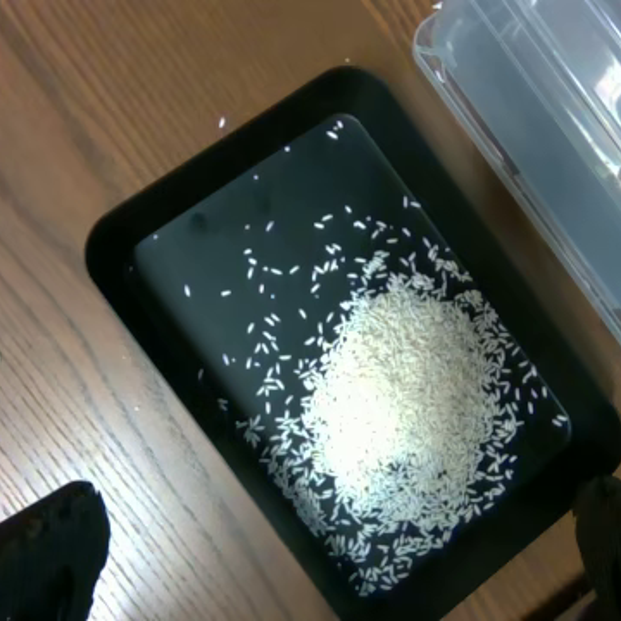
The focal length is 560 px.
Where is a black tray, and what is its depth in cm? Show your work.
Pixel: (373, 169)
Endpoints: (213, 147), (508, 557)
Span in the image = √((508 - 213)² + (557 - 147)²) = 505 px
Real span ≈ 29.3 cm
Depth = focal length × real span / span in the image = 560 × 29.3 / 505 = 32.5 cm
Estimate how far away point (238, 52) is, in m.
0.336
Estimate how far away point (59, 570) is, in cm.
8.1
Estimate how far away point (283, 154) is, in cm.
33.4
